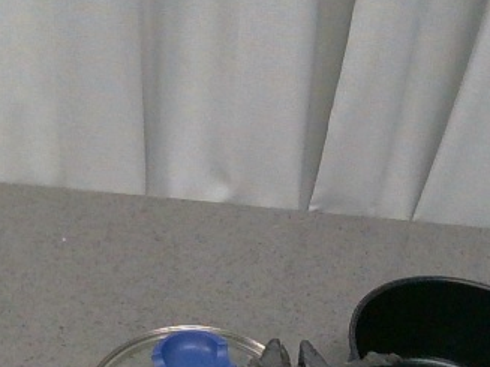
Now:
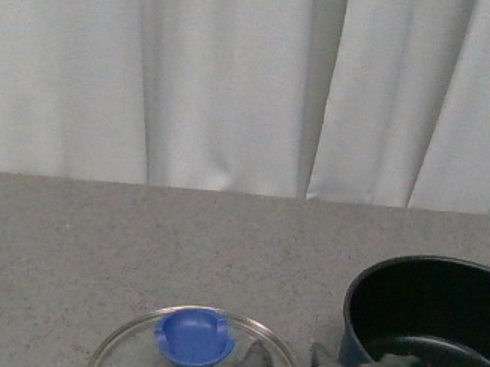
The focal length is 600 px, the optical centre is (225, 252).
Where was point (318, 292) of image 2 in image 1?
[321, 310]
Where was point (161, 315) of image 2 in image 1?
[159, 335]
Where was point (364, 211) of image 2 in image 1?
[368, 224]
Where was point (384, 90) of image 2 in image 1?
[390, 101]
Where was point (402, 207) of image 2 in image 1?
[407, 220]
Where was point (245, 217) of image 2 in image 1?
[246, 230]
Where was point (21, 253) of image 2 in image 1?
[16, 268]
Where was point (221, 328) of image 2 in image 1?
[221, 353]
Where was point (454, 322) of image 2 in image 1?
[462, 345]
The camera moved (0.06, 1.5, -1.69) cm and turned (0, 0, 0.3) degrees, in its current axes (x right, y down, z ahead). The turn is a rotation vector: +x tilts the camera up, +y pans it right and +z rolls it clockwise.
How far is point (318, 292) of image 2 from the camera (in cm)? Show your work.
In image 1: (321, 310)
Lens distortion: small
Without the rotation = (321, 310) rotated by (0, 0, -0.3) degrees = (321, 309)
Shift in y = 309 - 292 = 17 px
Pixels from centre = 309 - 252 = 57 px
Depth = (focal length · move down - pixels from centre · move ahead) / shift = (600 · 1.5 - 57 · (-1.69)) / 17 = (900 - (-96.33)) / 17 = 996.33 / 17 = 58.6 cm
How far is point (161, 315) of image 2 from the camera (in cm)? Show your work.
In image 1: (159, 335)
Lens distortion: small
Without the rotation = (159, 335) rotated by (0, 0, -0.3) degrees = (159, 335)
Shift in y = 335 - 315 = 20 px
Pixels from centre = 335 - 252 = 83 px
Depth = (focal length · move down - pixels from centre · move ahead) / shift = (600 · 1.5 - 83 · (-1.69)) / 20 = (900 - (-140.27)) / 20 = 1040.27 / 20 = 52.0 cm
